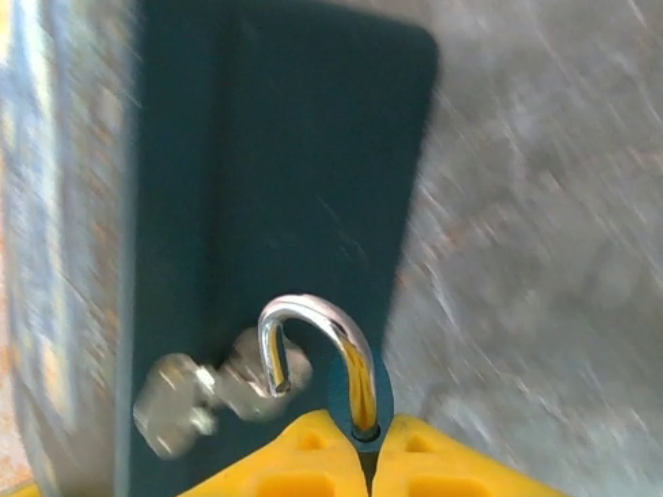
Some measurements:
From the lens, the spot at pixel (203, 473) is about 0.12 m away.
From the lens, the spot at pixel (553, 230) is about 0.11 m away.
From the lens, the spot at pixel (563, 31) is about 0.10 m away.
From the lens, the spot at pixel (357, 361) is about 0.08 m away.
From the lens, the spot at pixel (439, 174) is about 0.13 m away.
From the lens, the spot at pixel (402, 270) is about 0.15 m away.
